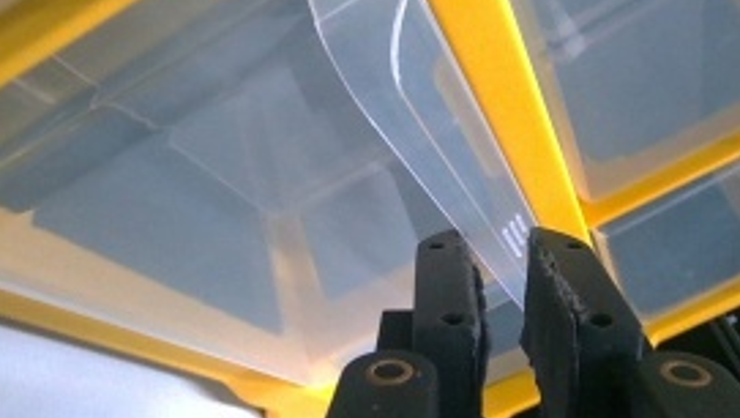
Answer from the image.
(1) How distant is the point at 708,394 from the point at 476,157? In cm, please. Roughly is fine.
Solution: 5 centimeters
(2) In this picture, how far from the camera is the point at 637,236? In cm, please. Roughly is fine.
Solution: 19 centimeters
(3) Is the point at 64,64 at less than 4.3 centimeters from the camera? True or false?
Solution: false
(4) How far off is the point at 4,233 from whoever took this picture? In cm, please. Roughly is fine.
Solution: 9 centimeters
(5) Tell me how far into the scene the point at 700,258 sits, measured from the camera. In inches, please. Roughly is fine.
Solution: 9 inches
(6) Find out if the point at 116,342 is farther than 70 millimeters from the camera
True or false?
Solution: true
